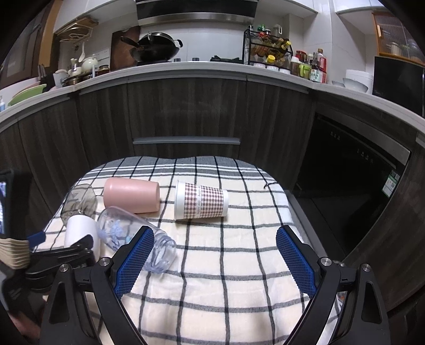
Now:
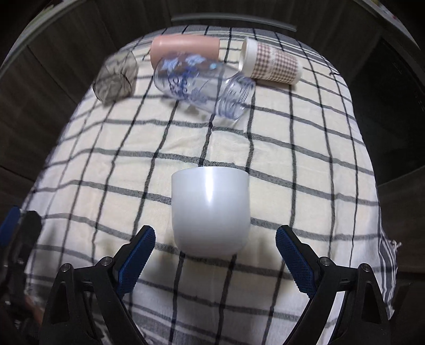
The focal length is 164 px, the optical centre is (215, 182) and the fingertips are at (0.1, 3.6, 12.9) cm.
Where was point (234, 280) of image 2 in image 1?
out of view
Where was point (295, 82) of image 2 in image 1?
[224, 214]
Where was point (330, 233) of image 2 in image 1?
[272, 338]
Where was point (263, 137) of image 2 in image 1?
[195, 274]
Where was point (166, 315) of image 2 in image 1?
out of view
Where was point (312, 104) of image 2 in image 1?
[244, 229]
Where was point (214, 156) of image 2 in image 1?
[153, 294]
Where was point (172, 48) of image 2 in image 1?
[119, 193]
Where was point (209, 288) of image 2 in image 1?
out of view
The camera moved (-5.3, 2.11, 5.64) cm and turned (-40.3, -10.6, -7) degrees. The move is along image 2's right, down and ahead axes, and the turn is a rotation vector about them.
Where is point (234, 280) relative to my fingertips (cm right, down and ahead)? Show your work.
Match in image 1: out of view, so can't triangulate
Estimated depth ≈ 15.4 cm
Right of the camera ≈ 2.2 cm
Down from the camera ≈ 10.7 cm
From the fingertips = (right, down, depth) - fingertips = (2.2, 10.7, 15.4) - (0.1, 3.6, 12.9) = (2.1, 7.1, 2.5) cm
If I closed now, would that point be between the fingertips? no
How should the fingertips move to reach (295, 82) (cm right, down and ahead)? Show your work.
Match in image 1: (224, 214)
Lens distortion: too large to triangulate
Estimated depth ≈ 20.5 cm
Right of the camera ≈ 13.0 cm
Down from the camera ≈ -16.2 cm
From the fingertips = (right, down, depth) - fingertips = (13.0, -16.2, 20.5) - (0.1, 3.6, 12.9) = (12.9, -19.8, 7.6) cm
If I closed now, would that point be between the fingertips? no
